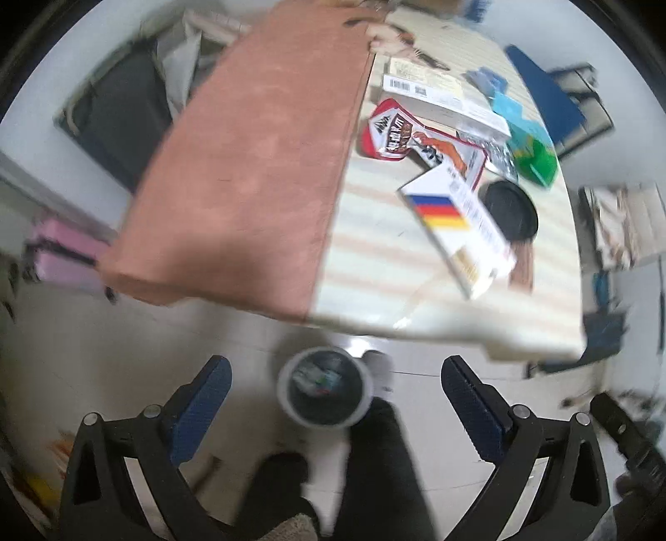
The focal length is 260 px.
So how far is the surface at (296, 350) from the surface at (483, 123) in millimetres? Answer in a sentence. Taking depth into account, the surface at (296, 350) and the surface at (483, 123) are 886 mm apart.
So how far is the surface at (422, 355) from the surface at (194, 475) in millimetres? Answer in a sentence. Taking depth into account, the surface at (422, 355) and the surface at (194, 475) are 1144 mm apart.
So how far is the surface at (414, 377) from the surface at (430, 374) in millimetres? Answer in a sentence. Taking depth into account, the surface at (414, 377) and the surface at (430, 374) are 72 mm apart.
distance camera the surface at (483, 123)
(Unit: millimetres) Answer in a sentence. The distance from the camera to the surface at (483, 123) is 286 mm.
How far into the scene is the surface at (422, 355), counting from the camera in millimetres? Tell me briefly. The camera depth at the surface at (422, 355) is 964 mm.
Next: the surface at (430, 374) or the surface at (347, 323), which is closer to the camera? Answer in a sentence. From the camera's viewpoint, the closer of the surface at (430, 374) and the surface at (347, 323) is the surface at (347, 323).
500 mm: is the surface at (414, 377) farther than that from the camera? Yes.
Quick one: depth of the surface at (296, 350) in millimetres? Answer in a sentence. The distance between the lens and the surface at (296, 350) is 924 mm.
